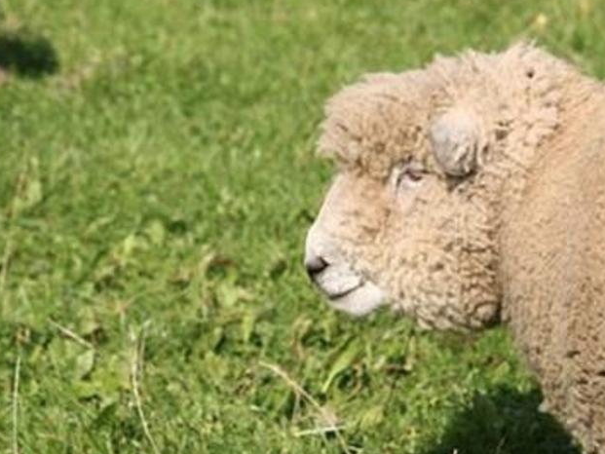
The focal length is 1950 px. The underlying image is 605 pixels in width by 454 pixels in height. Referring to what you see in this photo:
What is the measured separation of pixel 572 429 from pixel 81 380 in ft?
5.64

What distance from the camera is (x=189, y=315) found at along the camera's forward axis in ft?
19.7

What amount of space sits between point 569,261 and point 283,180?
2.72m

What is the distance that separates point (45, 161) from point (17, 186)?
0.75 feet

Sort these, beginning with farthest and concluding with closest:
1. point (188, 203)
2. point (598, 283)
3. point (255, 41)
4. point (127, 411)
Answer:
point (255, 41) → point (188, 203) → point (127, 411) → point (598, 283)

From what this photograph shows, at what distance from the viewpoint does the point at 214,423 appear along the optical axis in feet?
17.7

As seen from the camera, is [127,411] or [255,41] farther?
[255,41]

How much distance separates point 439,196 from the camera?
4.49m

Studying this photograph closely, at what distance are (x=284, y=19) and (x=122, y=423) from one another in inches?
137

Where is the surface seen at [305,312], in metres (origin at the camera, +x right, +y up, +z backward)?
(0.01, -0.26, -5.98)

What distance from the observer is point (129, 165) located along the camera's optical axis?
7.13 m

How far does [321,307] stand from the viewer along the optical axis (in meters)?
6.00

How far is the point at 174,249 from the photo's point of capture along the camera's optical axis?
6455mm

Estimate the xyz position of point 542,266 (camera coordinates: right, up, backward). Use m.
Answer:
(0.53, -0.09, -4.33)

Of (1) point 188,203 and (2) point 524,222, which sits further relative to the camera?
(1) point 188,203

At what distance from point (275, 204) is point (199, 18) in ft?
6.78

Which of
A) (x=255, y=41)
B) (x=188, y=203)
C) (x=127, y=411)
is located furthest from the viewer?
(x=255, y=41)

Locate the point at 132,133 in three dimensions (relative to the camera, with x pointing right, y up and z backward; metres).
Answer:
(-0.65, 0.35, -7.43)

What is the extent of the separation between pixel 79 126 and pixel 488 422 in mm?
2767

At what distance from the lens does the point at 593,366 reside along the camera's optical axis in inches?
166

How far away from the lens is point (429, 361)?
5.72 metres

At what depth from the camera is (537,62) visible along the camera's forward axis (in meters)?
4.56
